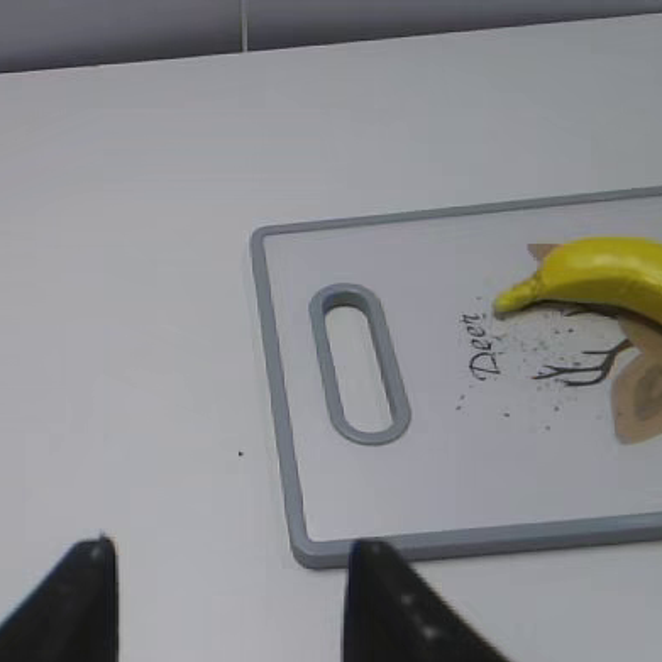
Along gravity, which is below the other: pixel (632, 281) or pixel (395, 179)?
Pixel (395, 179)
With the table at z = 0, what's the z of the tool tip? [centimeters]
About 22.7 cm
